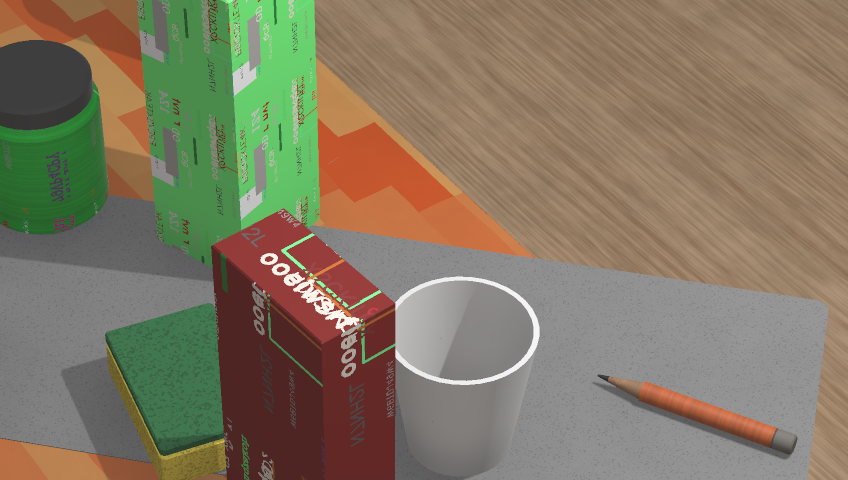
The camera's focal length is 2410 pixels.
1. I need the actual distance from the cup seen at <462, 349> to the jar seen at <49, 139>, not the on-screen one. [meters] Reply in plain English.
The real-world distance between the cup seen at <462, 349> and the jar seen at <49, 139> is approximately 0.27 m.
2. I need the actual distance from the marker seen at <707, 414> to point <156, 155>, not the on-screen one. [meters] Reply in plain English.
The real-world distance between the marker seen at <707, 414> and point <156, 155> is approximately 0.35 m.
3. I need the actual distance from point <398, 38> to the sponge seen at <173, 389>, not the on-screen one. [meters] Reply in plain English.
The real-world distance between point <398, 38> and the sponge seen at <173, 389> is approximately 1.55 m.
4. I need the actual distance from point <380, 305> to point <294, 342>, not the on-screen one. [meters] Reply in plain English.
The real-world distance between point <380, 305> and point <294, 342> is approximately 0.04 m.
5. I need the actual distance from point <318, 101> to point <241, 79>, not the on-screen one. [meters] Reply in plain English.
The real-world distance between point <318, 101> and point <241, 79> is approximately 0.22 m.
6. How far off is the marker seen at <707, 414> from whoever took this picture (meters)? Reply in plain English.
Seen from the camera, the marker seen at <707, 414> lies at a depth of 1.31 m.
7. Is the cup seen at <462, 349> more than 0.6 m from where the picture was taken? Return a boolean.
True
8. Which is at a greater distance from the camera, point <398, 38> or the sponge seen at <173, 389>? Reply in plain English.
In terms of distance to the camera, between point <398, 38> and the sponge seen at <173, 389> the larger belongs to point <398, 38>.
